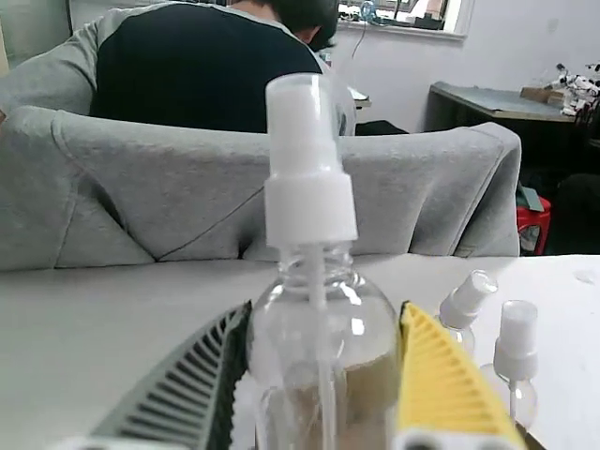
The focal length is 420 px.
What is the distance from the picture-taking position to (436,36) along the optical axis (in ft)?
5.89

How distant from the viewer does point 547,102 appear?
1585 mm

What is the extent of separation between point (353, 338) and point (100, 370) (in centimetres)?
28.8

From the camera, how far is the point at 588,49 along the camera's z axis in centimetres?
185.6

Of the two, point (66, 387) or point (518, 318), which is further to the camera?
point (66, 387)

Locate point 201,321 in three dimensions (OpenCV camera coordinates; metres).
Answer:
(-0.088, 0.084, 0.373)

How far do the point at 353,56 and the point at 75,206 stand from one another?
1702 millimetres

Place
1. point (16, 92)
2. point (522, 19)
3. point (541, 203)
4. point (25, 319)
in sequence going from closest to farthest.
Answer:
1. point (25, 319)
2. point (16, 92)
3. point (541, 203)
4. point (522, 19)

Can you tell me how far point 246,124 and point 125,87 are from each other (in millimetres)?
153

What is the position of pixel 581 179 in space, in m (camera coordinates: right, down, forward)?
(0.826, -0.137, 1.248)

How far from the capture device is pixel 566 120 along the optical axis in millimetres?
1441

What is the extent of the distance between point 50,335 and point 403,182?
32.2 cm

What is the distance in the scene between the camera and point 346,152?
322 millimetres

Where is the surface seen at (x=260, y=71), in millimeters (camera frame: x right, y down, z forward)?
(-53, -199, 547)

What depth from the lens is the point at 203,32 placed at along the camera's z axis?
0.54 meters

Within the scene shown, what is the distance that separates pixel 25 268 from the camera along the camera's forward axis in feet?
1.22

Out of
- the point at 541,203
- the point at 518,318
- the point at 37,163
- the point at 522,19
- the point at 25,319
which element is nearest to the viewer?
the point at 518,318

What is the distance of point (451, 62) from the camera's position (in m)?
1.85

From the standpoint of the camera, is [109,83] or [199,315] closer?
[199,315]

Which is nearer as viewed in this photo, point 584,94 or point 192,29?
point 192,29

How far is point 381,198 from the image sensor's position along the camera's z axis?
0.38 meters

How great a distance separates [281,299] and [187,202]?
0.24 metres

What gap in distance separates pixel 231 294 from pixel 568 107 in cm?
151.5
